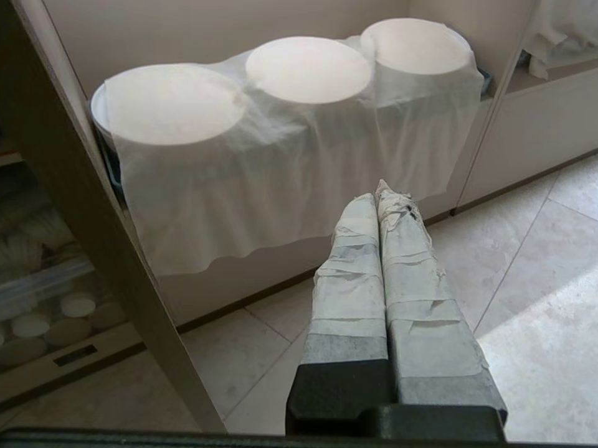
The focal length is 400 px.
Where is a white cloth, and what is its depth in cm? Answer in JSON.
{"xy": [293, 156], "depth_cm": 74.1}
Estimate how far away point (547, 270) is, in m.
1.161
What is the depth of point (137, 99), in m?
0.693
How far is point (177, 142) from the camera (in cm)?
63.8
